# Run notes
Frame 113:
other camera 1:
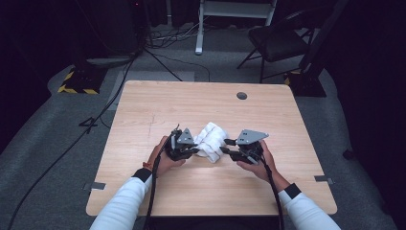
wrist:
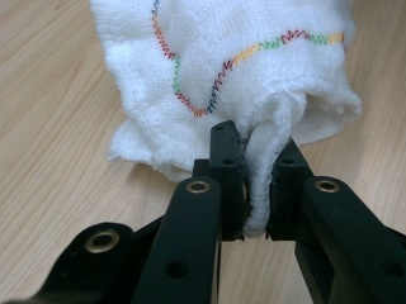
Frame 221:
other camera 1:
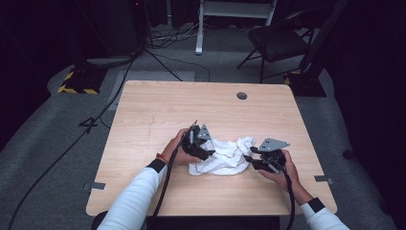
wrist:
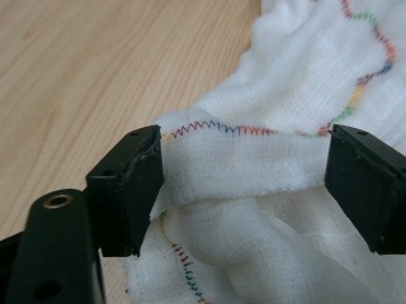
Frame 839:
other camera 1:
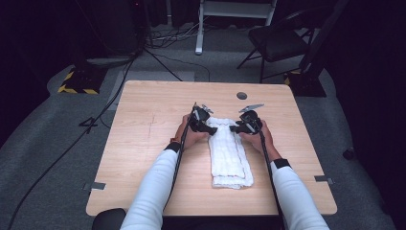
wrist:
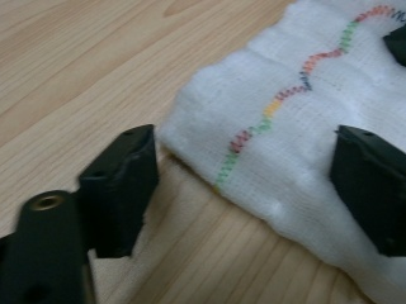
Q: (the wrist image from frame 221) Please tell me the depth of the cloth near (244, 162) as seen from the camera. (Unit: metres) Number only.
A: 0.10
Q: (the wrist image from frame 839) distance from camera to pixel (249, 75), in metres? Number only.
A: 0.10
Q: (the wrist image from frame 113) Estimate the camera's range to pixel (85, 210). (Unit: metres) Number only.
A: 0.15
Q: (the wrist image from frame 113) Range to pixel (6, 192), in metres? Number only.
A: 0.16
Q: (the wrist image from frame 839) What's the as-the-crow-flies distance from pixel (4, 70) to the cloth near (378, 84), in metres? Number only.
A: 0.16
